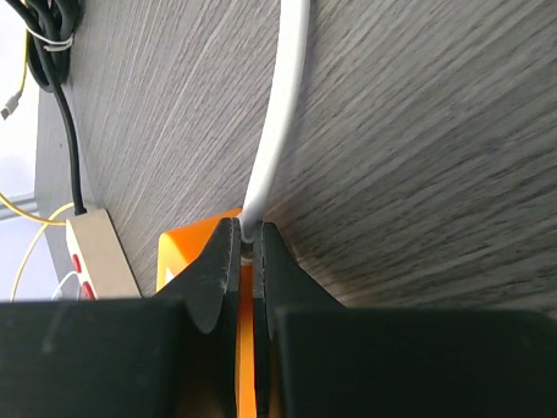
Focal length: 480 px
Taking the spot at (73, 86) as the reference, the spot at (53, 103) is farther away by 0.095 m.
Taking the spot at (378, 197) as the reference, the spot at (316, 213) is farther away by 0.022 m.
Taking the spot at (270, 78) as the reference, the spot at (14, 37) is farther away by 0.282 m.
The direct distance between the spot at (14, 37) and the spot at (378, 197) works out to 0.438 m.
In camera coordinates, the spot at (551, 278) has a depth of 0.087 m.
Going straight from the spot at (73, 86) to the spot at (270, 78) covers 0.270 m.
